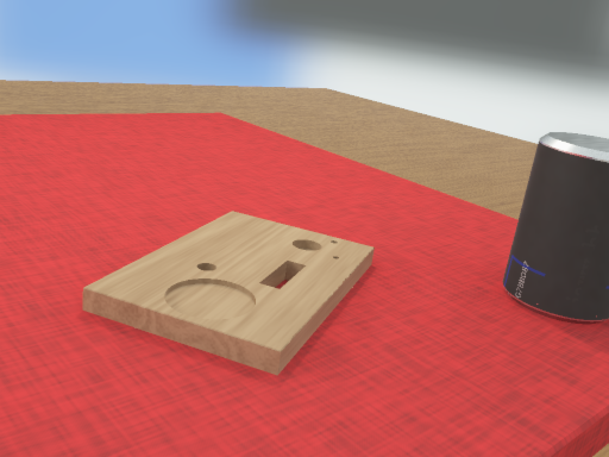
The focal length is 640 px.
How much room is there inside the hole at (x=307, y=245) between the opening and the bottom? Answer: 0.006 m
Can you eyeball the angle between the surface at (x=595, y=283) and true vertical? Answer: 0°
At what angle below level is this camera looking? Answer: 19°
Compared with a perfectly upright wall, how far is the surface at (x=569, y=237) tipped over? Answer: 0°
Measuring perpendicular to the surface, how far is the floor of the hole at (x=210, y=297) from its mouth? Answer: 0.003 m
